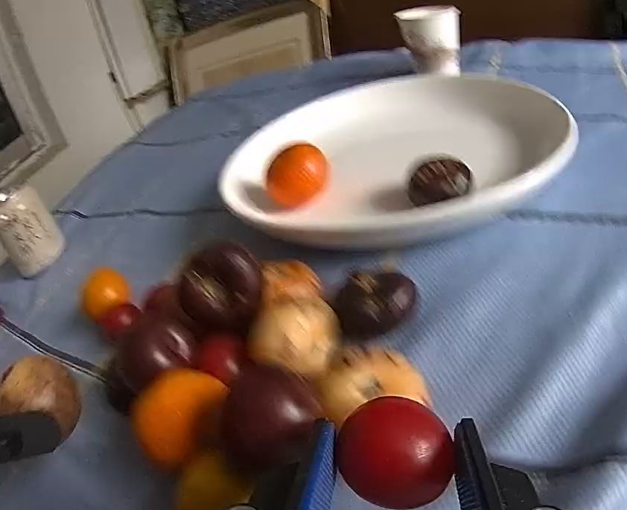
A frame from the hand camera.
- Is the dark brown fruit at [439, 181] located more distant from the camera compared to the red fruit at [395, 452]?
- Yes.
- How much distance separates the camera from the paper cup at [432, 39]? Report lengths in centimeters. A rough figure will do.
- ~48cm.
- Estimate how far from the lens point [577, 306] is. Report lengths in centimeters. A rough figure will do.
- ~19cm.
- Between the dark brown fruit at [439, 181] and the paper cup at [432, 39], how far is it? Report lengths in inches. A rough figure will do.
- ~12in.
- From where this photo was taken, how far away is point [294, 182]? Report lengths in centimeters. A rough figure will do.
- ~30cm.
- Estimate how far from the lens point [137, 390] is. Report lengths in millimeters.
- ~192mm.
